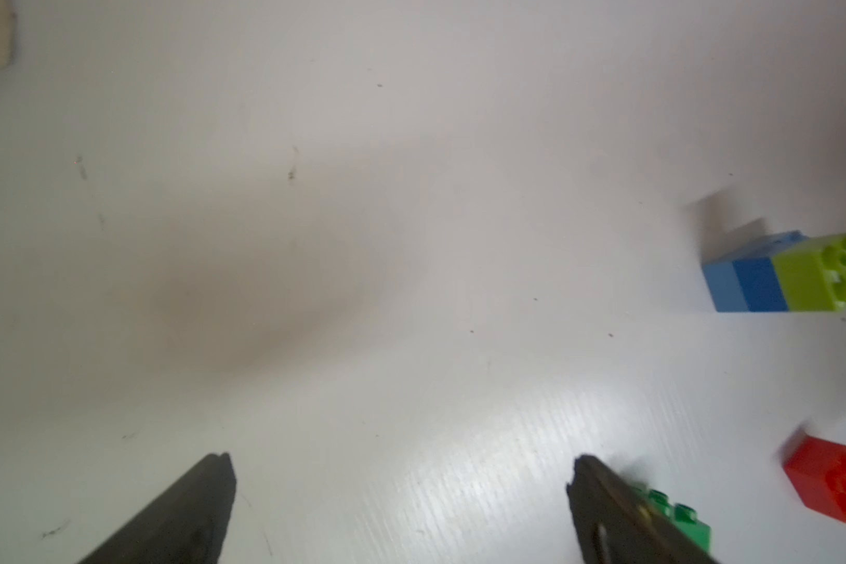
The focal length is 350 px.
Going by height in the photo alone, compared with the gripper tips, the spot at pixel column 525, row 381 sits higher.
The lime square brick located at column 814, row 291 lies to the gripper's right.
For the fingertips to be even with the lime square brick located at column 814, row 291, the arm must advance 0.10 m.
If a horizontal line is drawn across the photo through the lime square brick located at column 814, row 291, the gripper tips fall below it.
